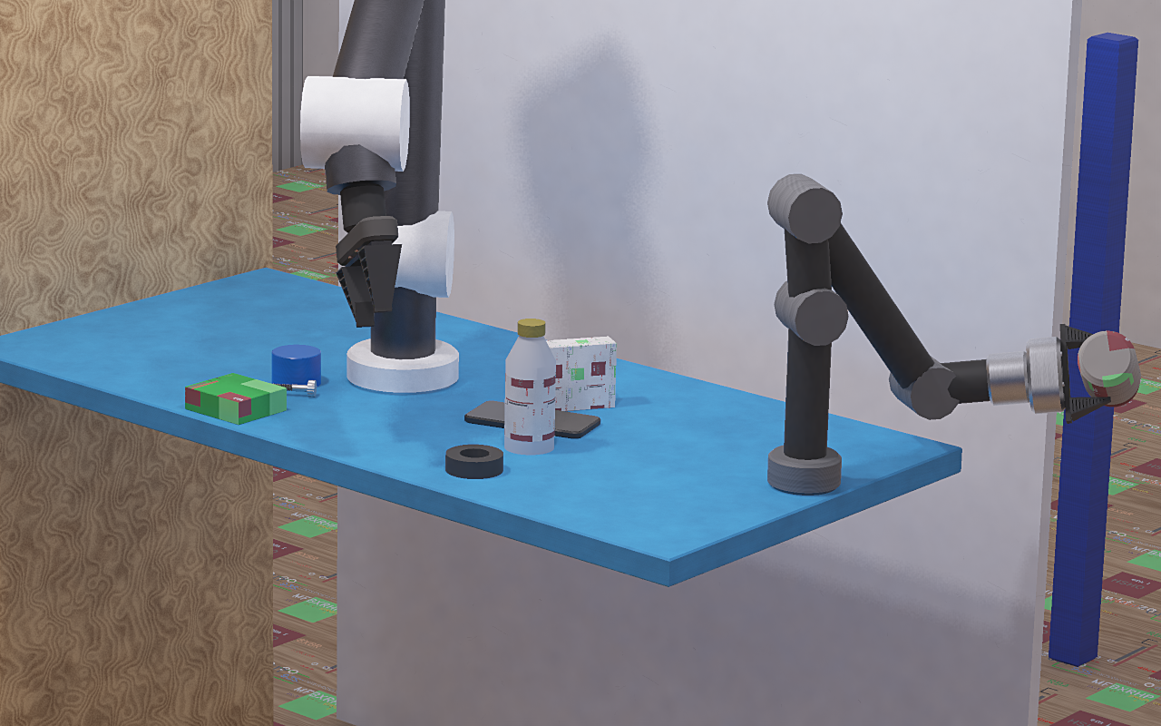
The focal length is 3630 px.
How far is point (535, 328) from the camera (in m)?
3.878
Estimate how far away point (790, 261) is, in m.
3.744
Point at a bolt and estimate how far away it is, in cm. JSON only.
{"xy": [302, 387], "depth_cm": 408.6}
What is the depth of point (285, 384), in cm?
411.3
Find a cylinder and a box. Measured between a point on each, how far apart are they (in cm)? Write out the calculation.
Cylinder: pixel (296, 365), depth ≈ 410.4 cm
Box: pixel (584, 373), depth ≈ 405.3 cm
Difference across the image ≈ 32.6 cm
Depth difference = 410.4 - 405.3 = 5.1 cm
Total distance = √(difference across the image² + depth difference²) = √(32.6² + 5.1²) = 33.0 cm
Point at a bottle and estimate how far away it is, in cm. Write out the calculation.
Location: (530, 392)
Edges: (529, 454), (531, 319)
Span in the image = √((531 - 529)² + (454 - 319)²) = 135 px
Physical span ≈ 14.7 cm
Distance from the camera = focal length · physical span / span in the image = 3630 · 14.7 / 135 = 395.3 cm
